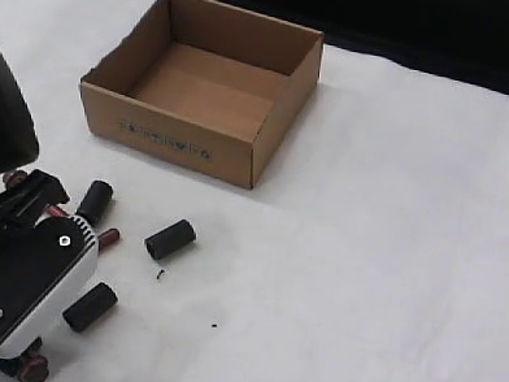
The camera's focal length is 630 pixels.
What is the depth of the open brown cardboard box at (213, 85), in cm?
50.4
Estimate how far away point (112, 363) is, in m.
0.401
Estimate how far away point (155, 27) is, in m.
0.551
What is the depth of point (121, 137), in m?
0.489
